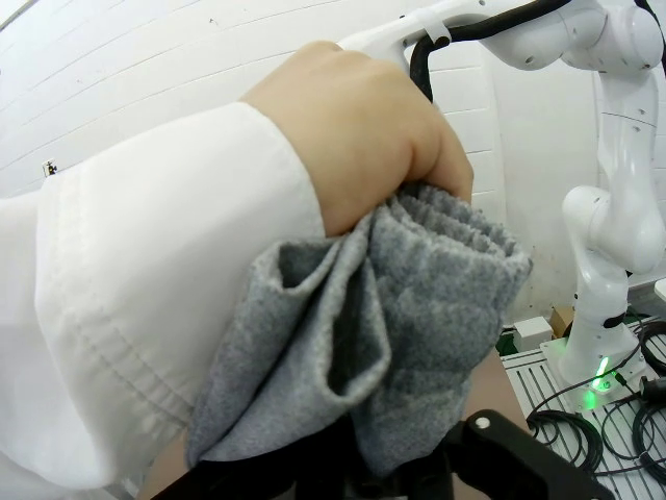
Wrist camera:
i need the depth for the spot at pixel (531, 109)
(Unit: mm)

About 1420 mm.

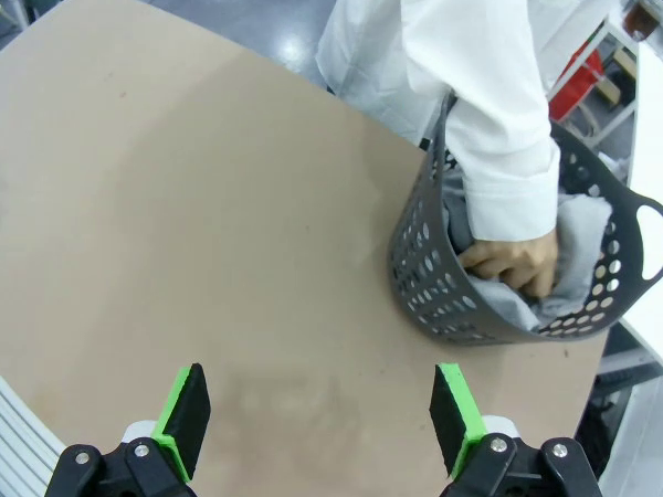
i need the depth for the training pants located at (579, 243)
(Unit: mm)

About 354 mm.

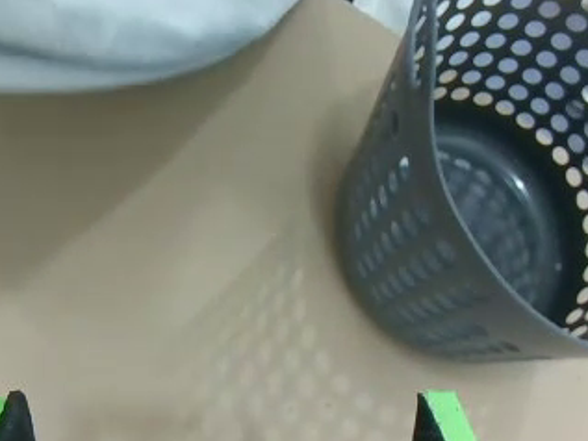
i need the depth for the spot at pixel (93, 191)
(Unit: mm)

About 455 mm.

